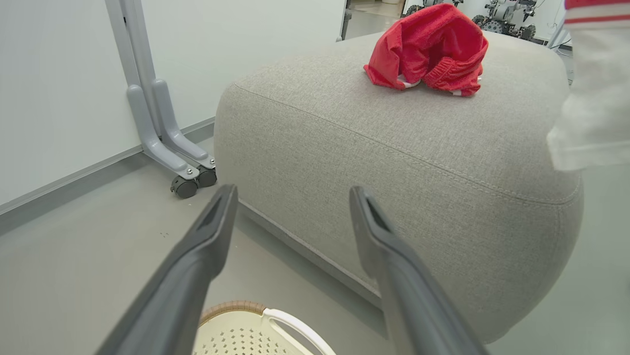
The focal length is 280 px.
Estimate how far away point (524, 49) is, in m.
0.727
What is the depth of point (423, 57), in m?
0.367
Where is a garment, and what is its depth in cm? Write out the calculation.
Location: (430, 48)
Opposite edges: (378, 41), (485, 52)
Span in the image = √((485 - 378)² + (52 - 41)²) = 108 px
Real span ≈ 14.3 cm
Depth = focal length · real span / span in the image = 280 · 14.3 / 108 = 37.1 cm
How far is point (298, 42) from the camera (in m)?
1.097
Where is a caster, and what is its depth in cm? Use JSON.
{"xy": [183, 187], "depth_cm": 68.6}
